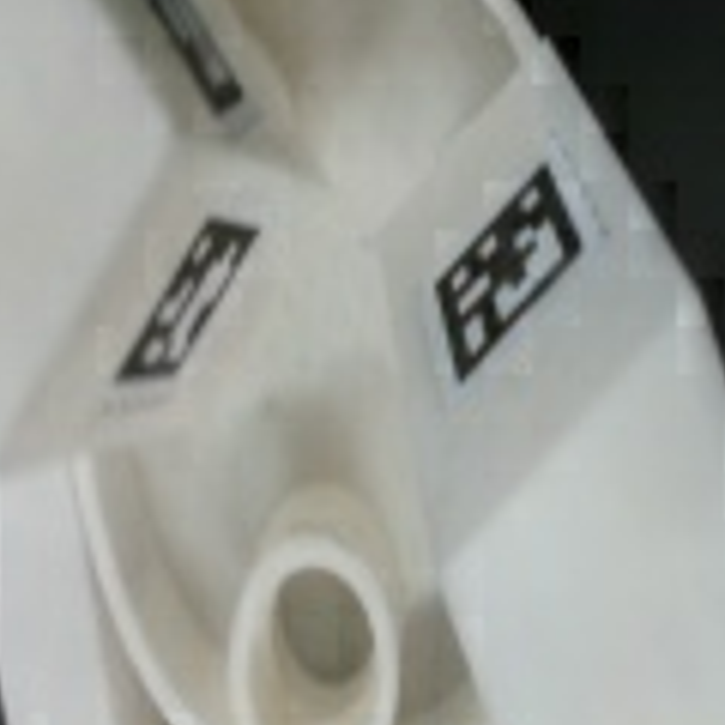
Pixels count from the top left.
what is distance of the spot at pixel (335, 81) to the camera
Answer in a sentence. I'd estimate 19.3 cm.
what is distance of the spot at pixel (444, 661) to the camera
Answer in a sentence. I'd estimate 20.2 cm.
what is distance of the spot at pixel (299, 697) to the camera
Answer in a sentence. I'd estimate 20.3 cm.
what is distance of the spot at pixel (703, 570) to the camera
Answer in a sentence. I'd estimate 10.9 cm.
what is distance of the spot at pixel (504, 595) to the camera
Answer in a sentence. I'd estimate 11.1 cm.
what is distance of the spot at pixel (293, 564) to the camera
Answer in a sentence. I'd estimate 18.3 cm.
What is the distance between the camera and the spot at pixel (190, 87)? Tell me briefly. 12.6 cm.
